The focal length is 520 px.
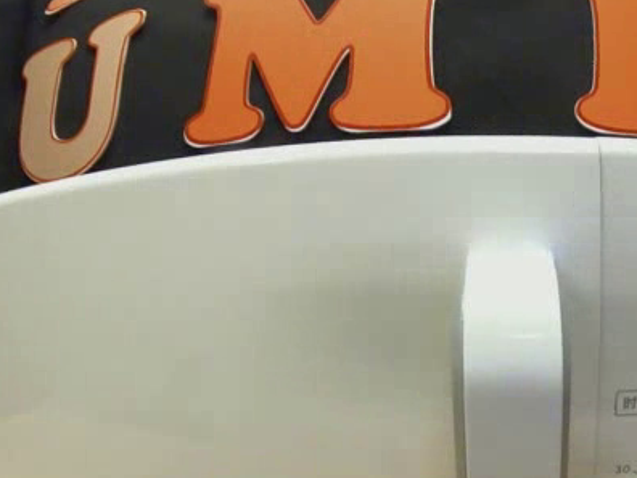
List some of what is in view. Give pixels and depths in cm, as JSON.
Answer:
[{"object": "microwave", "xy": [369, 404], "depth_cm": 13.3}]

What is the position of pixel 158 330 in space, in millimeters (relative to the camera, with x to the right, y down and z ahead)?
(-51, 29, 153)

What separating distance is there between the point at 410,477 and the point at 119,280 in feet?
0.37

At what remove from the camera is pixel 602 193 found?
0.12m

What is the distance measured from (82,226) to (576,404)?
0.538ft

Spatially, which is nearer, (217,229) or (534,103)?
(217,229)

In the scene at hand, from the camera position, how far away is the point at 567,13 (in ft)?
1.90

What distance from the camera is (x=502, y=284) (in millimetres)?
107

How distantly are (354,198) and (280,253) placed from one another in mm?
26

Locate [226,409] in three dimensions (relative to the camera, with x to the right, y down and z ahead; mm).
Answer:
(-30, 55, 146)

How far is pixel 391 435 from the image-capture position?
13.1 cm

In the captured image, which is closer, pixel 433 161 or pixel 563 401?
pixel 563 401

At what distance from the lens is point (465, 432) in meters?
0.09

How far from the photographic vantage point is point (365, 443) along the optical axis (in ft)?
0.44

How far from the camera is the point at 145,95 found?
0.75m

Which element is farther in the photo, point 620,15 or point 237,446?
point 620,15

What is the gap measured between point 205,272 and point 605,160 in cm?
11.5

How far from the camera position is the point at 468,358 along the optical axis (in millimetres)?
96
